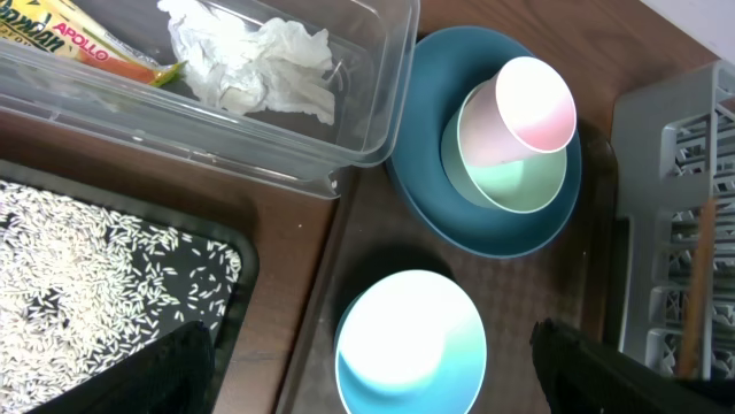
What is the distance between the camera and pixel (489, 389)?
Roughly 33.6 cm
Depth to pixel (9, 257), please.
Roughly 22.3 cm
How far does the camera sit from pixel (319, 107)?
Roughly 29.1 cm
Given 10 cm, is pixel (440, 205) nearer the camera than that? Return a boolean.
False
How far into the scene is pixel (581, 270), counting from the camera?
Roughly 39.7 cm
Compute the depth of pixel (687, 146) in camera coordinates.
Roughly 37.0 cm
